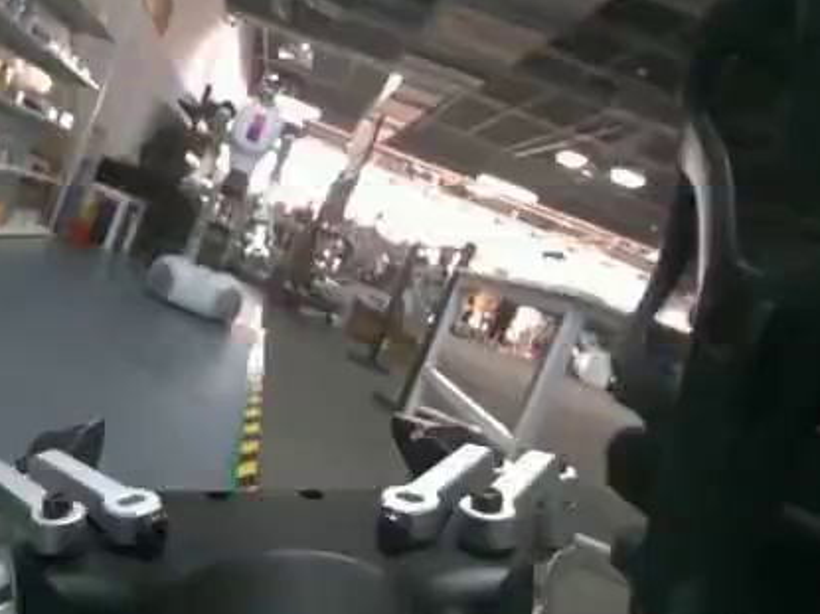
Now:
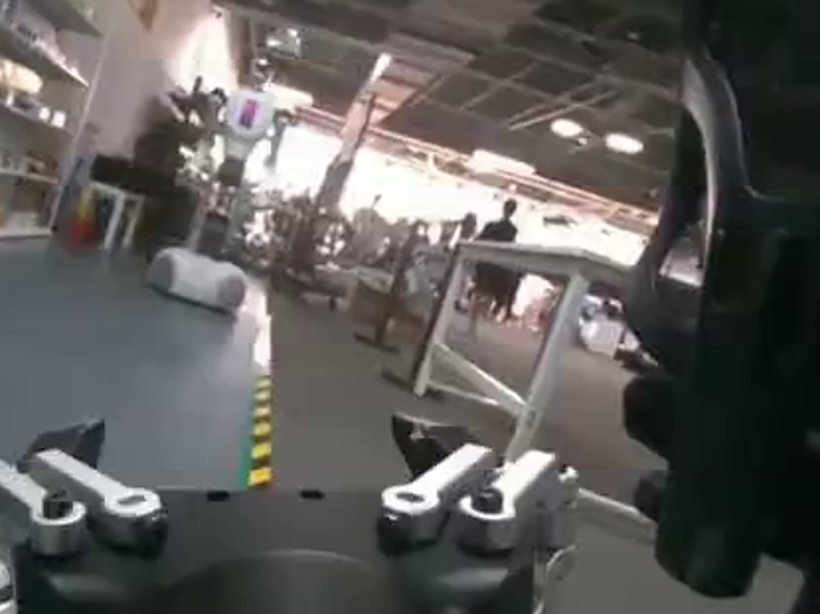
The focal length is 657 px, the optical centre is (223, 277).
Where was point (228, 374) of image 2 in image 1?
[220, 387]
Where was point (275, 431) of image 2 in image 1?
[262, 450]
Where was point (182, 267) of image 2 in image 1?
[181, 275]
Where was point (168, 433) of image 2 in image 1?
[157, 446]
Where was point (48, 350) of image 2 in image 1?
[42, 354]
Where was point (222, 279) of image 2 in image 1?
[219, 290]
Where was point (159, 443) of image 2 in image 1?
[146, 456]
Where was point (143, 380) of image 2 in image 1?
[134, 389]
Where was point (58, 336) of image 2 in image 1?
[53, 340]
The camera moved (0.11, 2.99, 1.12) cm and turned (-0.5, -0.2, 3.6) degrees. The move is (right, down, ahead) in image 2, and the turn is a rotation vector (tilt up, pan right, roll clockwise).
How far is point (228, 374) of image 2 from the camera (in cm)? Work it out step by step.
Same point in image 1: (220, 387)
Lens distortion: small
With the camera's turn undone = (220, 387) rotated by (0.5, 0.2, -3.6) degrees = (229, 381)
Shift in y = 381 - 374 = 7 px, too small to triangulate
Depth ≈ 256.6 cm
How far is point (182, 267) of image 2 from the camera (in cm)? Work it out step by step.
Same point in image 1: (181, 275)
Lens distortion: small
With the camera's turn undone = (181, 275) rotated by (0.5, 0.2, -3.6) degrees = (183, 272)
Shift in y = 272 - 267 = 5 px, too small to triangulate
Depth ≈ 395.6 cm
